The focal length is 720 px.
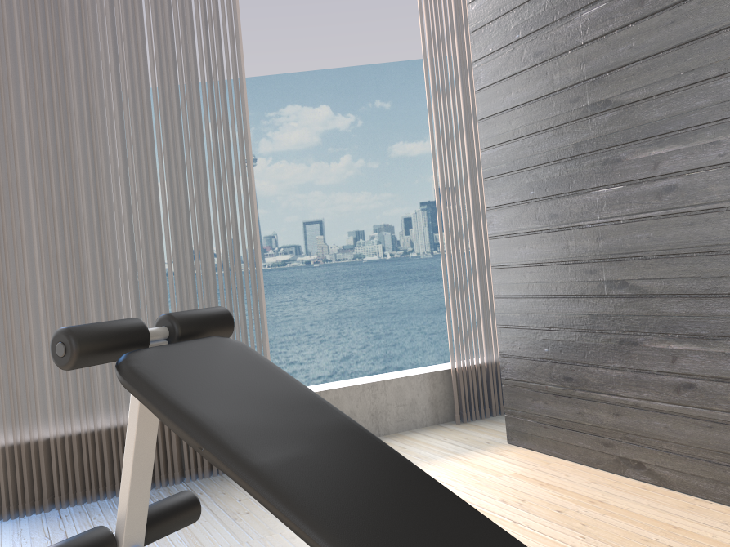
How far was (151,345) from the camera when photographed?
1.51 metres

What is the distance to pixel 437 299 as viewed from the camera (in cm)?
3222

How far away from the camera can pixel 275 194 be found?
32.6 m

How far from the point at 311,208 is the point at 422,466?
29923 millimetres

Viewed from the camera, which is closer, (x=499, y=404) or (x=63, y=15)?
(x=63, y=15)

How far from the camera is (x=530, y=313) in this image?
2.91 metres

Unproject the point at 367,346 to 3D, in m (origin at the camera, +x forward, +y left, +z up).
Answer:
(32.43, -0.11, -3.26)

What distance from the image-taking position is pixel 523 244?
2911mm

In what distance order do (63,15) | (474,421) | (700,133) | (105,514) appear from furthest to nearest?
1. (474,421)
2. (63,15)
3. (105,514)
4. (700,133)

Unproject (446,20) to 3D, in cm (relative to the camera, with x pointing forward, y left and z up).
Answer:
(361, -41, 127)

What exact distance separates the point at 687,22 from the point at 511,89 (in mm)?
830

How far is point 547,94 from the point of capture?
271 centimetres

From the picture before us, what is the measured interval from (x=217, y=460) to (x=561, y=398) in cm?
188

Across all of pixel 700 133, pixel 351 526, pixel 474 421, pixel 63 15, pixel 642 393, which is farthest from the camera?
pixel 474 421

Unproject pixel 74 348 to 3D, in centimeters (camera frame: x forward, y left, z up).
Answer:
(133, 53, -14)

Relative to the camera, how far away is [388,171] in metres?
32.3

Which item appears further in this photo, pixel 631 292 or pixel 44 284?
pixel 44 284

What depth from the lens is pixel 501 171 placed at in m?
2.99

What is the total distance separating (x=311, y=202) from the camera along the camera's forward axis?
107 ft

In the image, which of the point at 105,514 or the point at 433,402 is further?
the point at 433,402

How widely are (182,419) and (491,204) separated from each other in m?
2.08

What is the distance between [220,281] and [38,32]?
46.9 inches

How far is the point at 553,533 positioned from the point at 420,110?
31.2 metres
